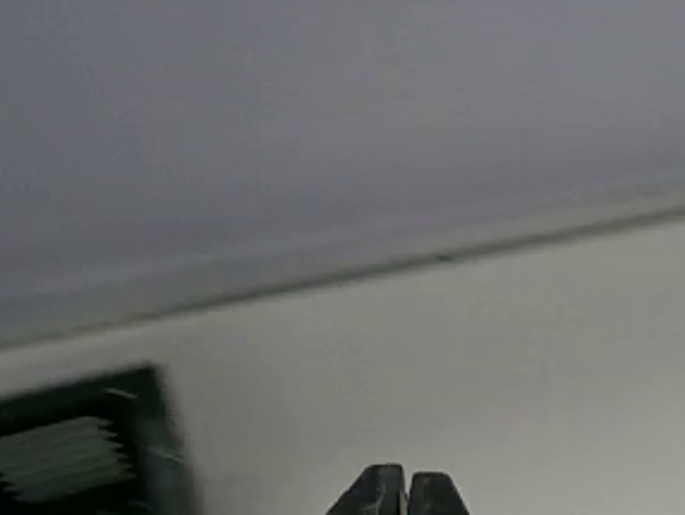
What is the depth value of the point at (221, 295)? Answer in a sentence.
The point at (221, 295) has a depth from the camera of 583 mm.

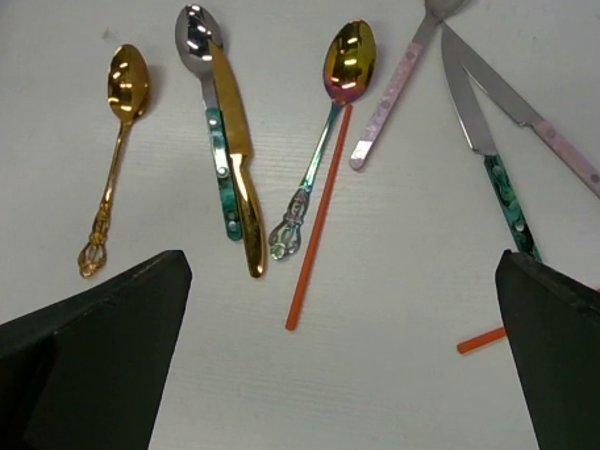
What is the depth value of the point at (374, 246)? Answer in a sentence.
The point at (374, 246) has a depth from the camera of 402 mm.

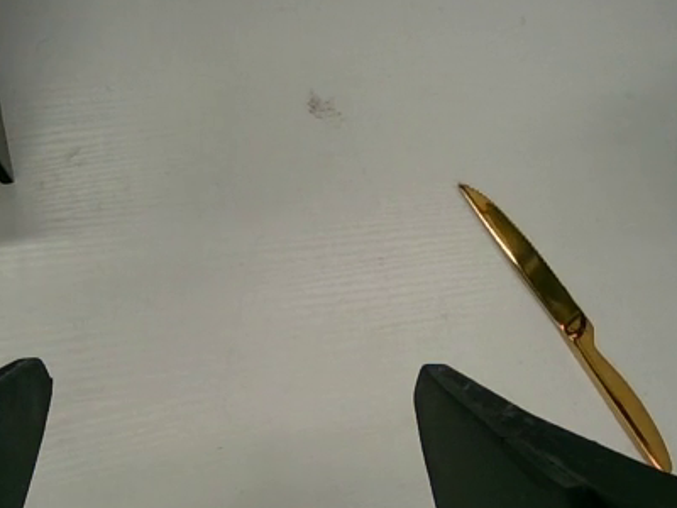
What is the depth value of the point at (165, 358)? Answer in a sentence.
The point at (165, 358) has a depth from the camera of 325 mm.

